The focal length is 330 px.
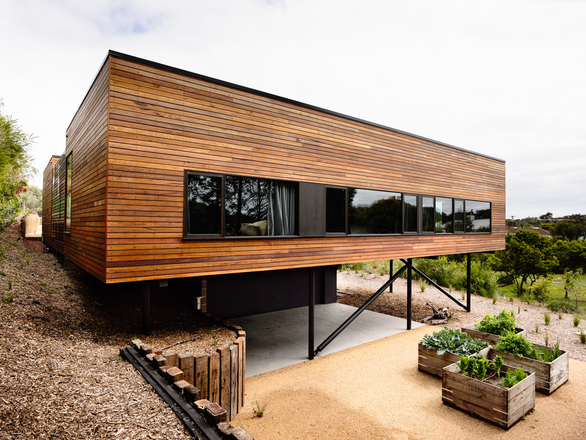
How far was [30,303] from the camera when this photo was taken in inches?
198

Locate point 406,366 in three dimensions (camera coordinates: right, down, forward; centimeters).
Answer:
(228, 295, 657)

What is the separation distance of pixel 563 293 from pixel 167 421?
18.7 metres

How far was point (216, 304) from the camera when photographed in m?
9.35

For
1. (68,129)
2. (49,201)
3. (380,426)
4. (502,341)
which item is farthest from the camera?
(49,201)

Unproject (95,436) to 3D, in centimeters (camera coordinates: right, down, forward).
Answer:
(-144, 158, 239)

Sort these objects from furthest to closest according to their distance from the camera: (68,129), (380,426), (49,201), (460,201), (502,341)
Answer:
(49,201) > (460,201) > (68,129) > (502,341) > (380,426)

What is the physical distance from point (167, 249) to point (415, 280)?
13824 millimetres

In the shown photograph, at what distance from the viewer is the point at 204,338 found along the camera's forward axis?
16.0 feet

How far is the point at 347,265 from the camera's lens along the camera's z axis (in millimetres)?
19859

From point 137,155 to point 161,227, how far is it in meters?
1.09

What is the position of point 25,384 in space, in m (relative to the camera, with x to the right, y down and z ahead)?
(-2.37, 1.46, 2.91)

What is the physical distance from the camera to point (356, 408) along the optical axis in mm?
4961

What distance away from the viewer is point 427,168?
30.0 ft

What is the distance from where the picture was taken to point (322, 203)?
689 centimetres

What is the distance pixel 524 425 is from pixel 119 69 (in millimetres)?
7508

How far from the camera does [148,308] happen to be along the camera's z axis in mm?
4898

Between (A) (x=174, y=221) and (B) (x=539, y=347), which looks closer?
(A) (x=174, y=221)

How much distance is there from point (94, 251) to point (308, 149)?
4.22 meters

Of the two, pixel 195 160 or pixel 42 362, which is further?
pixel 195 160

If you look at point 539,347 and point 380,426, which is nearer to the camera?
point 380,426

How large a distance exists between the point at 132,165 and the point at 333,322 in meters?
7.26

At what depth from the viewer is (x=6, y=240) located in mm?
11773
